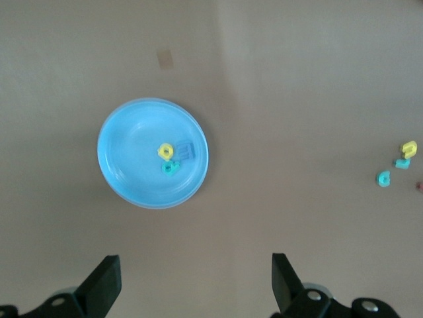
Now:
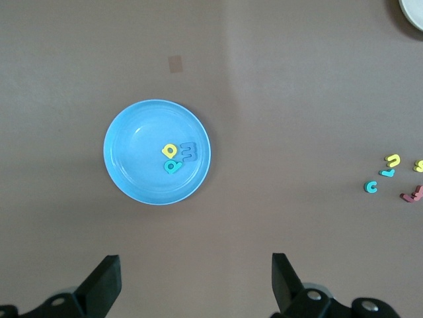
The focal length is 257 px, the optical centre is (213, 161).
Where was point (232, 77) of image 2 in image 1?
[227, 69]
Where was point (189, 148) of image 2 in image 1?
[186, 149]
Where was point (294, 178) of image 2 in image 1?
[299, 174]
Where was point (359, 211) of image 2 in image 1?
[370, 204]
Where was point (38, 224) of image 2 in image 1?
[42, 229]
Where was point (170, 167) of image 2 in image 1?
[167, 169]
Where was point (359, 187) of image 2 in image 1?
[370, 180]
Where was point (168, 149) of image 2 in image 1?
[164, 151]
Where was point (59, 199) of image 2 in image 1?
[60, 204]
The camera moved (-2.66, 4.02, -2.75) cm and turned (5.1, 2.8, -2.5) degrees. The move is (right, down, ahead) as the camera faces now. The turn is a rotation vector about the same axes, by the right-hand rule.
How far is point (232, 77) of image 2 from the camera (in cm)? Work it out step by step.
Match in image 1: (227, 69)
Lens distortion: small
With the camera's turn undone = (227, 69) rotated by (-5.1, -2.8, 2.5) degrees = (218, 95)
Parallax in y = 95 - 77 = 18 px
Pixels from centre = 95 - 161 = -66 px
Depth = (focal length * move down - pixels from centre * move ahead) / parallax = (257 * 4.02 - (-66) * (-2.75)) / 18 = (1033.14 - 181.5) / 18 = 851.64 / 18 = 47.3 cm
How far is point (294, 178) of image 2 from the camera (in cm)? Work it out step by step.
Match in image 1: (299, 174)
Lens distortion: small
With the camera's turn undone = (299, 174) rotated by (-5.1, -2.8, 2.5) degrees = (285, 200)
Parallax in y = 200 - 178 = 22 px
Pixels from centre = 200 - 161 = 39 px
Depth = (focal length * move down - pixels from centre * move ahead) / parallax = (257 * 4.02 - 39 * (-2.75)) / 22 = (1033.14 - (-107.25)) / 22 = 1140.39 / 22 = 51.8 cm
